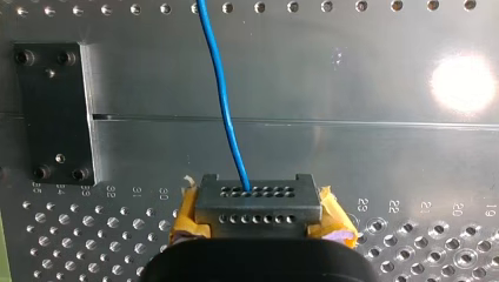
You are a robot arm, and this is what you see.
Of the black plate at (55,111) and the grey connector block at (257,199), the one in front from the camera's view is the grey connector block.
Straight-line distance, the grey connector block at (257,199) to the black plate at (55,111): 0.193 meters.
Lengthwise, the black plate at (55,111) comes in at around 0.097 meters.
